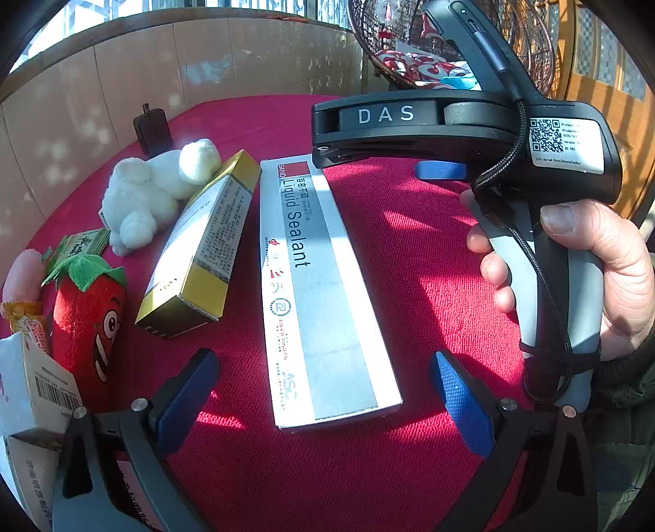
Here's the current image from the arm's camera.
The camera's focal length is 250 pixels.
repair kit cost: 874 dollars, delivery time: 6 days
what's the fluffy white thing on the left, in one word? plush
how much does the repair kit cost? the repair kit costs 874 dollars.
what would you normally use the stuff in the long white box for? sealing gaps or leaks
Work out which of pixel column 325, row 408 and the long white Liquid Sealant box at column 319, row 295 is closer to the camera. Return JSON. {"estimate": "pixel column 325, row 408"}
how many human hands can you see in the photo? there is one hand.
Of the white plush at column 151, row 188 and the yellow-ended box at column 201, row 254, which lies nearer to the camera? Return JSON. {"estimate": "yellow-ended box"}
